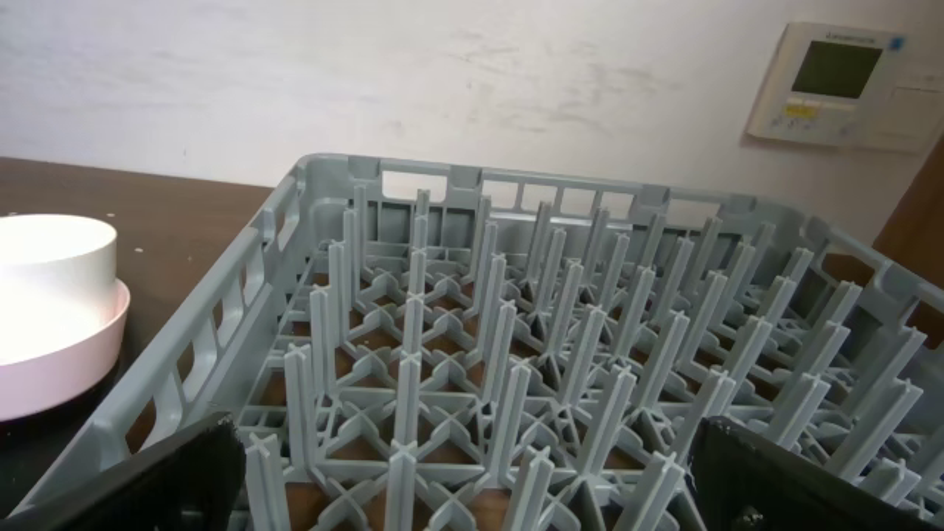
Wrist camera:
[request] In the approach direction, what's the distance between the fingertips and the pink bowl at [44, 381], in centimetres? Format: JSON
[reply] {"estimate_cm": 13.4}
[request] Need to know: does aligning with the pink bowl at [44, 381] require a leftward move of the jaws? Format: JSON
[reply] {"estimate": true}
